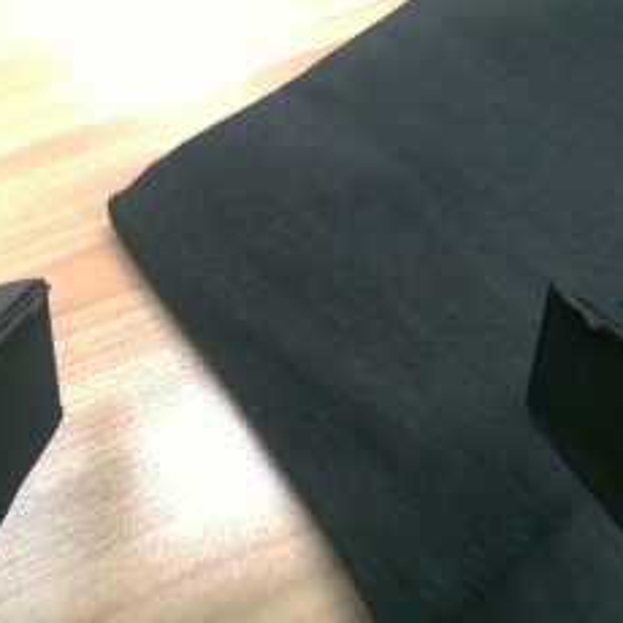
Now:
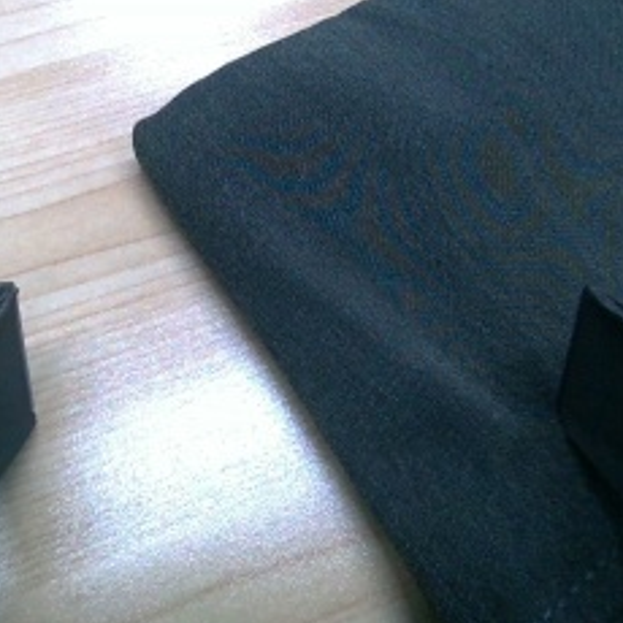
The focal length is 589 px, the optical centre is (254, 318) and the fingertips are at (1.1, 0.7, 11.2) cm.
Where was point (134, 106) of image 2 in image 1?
[108, 177]
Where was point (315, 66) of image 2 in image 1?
[259, 139]
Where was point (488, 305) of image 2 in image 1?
[406, 326]
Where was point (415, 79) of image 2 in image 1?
[340, 141]
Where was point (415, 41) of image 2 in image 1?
[339, 110]
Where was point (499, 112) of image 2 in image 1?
[412, 165]
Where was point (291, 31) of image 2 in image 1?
[237, 107]
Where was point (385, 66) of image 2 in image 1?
[315, 131]
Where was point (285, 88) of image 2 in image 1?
[234, 160]
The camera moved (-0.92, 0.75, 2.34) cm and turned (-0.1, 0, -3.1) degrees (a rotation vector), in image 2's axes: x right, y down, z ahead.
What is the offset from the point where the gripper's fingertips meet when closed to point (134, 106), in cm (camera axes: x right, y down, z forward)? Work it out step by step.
Match in image 1: (108, 177)
Lens distortion: small
With the camera's turn undone = (108, 177) rotated by (0.1, 0, 3.1) degrees = (116, 168)
Shift in y = 168 - 106 = 62 px
Pixels from centre = 168 - 318 = -150 px
Depth = (focal length · move down - pixels from centre · move ahead) / shift = (589 · 0.75 - (-150) · 2.34) / 62 = (441.75 - (-351)) / 62 = 792.75 / 62 = 12.8 cm
Right of the camera = (x - centre x) · depth / focal length = (134 - 254) · 12.8 / 589 = -2.6 cm
Down from the camera = (y - centre y) · depth / focal length = (106 - 318) · 12.8 / 589 = -4.6 cm
From the fingertips = (right, down, depth) - fingertips = (-2.6, -4.6, 12.8) - (1.1, 0.7, 11.2) = (-3.7, -5.3, 1.6) cm
Would the fingertips close on that exact spot? no
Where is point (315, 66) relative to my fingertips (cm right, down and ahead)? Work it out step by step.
Match in image 1: (259, 139)
Lens distortion: small
With the camera's turn undone = (259, 139) rotated by (0.1, 0, 3.1) degrees = (269, 138)
Shift in y = 138 - 66 = 72 px
Pixels from centre = 138 - 318 = -180 px
Depth = (focal length · move down - pixels from centre · move ahead) / shift = (589 · 0.75 - (-180) · 2.34) / 72 = (441.75 - (-421.2)) / 72 = 862.95 / 72 = 12.0 cm
Right of the camera = (x - centre x) · depth / focal length = (315 - 254) · 12.0 / 589 = 1.2 cm
Down from the camera = (y - centre y) · depth / focal length = (66 - 318) · 12.0 / 589 = -5.1 cm
From the fingertips = (right, down, depth) - fingertips = (1.2, -5.1, 12.0) - (1.1, 0.7, 11.2) = (0.1, -5.8, 0.8) cm
Would the fingertips close on that exact spot? no
